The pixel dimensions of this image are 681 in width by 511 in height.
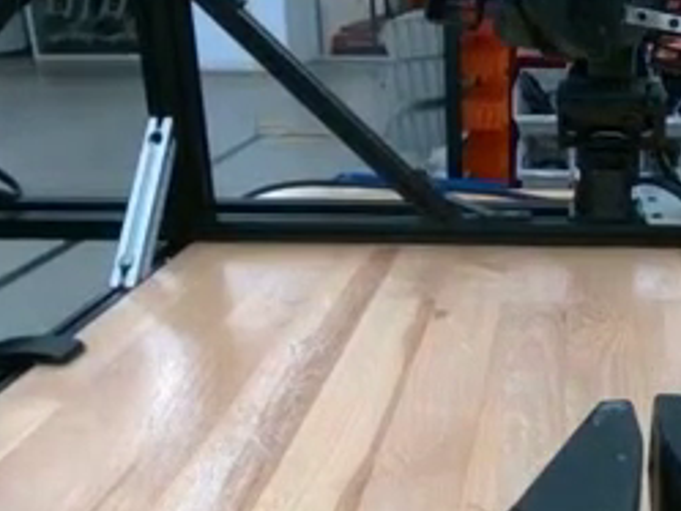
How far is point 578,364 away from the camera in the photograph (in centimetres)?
52.7

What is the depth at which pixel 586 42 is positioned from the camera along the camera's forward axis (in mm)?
523

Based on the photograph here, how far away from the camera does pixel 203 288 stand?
708 mm

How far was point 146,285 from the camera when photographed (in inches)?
28.54

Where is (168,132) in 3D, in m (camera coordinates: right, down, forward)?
(-0.133, -0.100, 0.777)

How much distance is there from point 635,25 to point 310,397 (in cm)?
29.8

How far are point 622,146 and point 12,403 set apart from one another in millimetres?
478

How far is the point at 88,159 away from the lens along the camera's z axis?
135.75 inches

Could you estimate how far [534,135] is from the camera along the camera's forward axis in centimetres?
245.8

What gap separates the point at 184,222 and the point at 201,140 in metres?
0.072

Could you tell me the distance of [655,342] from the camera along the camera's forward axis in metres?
0.546

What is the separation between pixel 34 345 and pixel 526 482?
34.4 cm

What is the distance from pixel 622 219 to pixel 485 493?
0.402 m

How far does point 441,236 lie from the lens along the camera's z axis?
2.519 ft

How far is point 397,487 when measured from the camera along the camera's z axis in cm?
42.3

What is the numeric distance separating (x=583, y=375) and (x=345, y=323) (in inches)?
6.92

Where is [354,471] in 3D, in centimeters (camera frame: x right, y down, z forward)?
(0.8, 10.6, 44.1)

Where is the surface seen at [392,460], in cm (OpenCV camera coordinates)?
(2.7, 10.3, 44.8)
